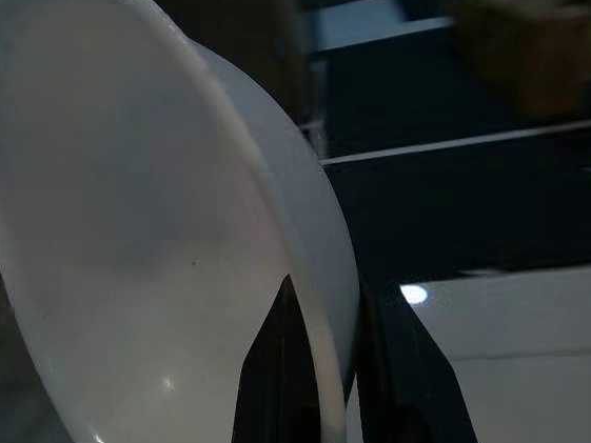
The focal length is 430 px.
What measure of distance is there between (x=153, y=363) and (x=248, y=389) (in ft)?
0.36

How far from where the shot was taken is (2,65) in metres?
0.12

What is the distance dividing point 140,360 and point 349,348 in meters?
0.12

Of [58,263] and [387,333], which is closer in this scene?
[387,333]

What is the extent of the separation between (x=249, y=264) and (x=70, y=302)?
0.09m

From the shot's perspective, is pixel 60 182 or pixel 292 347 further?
pixel 60 182

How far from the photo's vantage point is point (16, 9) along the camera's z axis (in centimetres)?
9.4

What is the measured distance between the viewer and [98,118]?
128 mm

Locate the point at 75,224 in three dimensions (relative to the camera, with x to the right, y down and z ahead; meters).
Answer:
(-0.083, 0.001, 0.161)

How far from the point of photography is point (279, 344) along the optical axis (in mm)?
71

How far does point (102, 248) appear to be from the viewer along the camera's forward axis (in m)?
0.16

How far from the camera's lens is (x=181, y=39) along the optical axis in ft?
0.20

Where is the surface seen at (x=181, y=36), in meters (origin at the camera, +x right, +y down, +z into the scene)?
(-0.017, -0.027, 0.062)

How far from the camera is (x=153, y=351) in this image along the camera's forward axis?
163mm

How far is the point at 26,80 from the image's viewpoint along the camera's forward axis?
0.12 meters

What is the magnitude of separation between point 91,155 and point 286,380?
112mm

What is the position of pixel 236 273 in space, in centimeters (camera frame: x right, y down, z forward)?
(-1.8, 1.6, 13.2)

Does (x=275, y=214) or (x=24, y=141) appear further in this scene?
(x=24, y=141)

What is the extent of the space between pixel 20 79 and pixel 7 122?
0.02 m

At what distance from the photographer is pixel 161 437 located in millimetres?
154

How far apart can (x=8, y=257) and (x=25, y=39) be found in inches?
3.91
